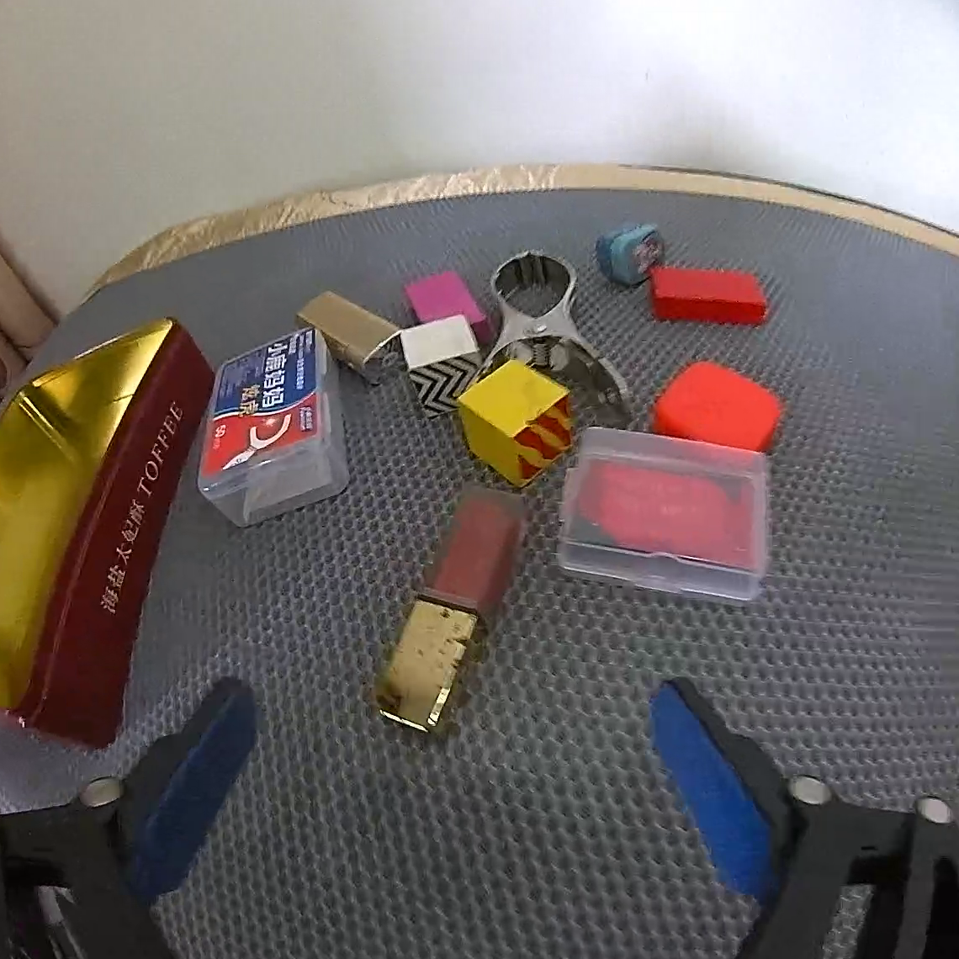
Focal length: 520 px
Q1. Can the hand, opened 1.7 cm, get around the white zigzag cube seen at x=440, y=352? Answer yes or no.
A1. no

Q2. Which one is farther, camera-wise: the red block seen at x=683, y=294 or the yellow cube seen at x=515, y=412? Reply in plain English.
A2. The red block sits farther back.

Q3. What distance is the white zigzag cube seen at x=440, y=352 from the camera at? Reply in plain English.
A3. Looks like 24.0 cm.

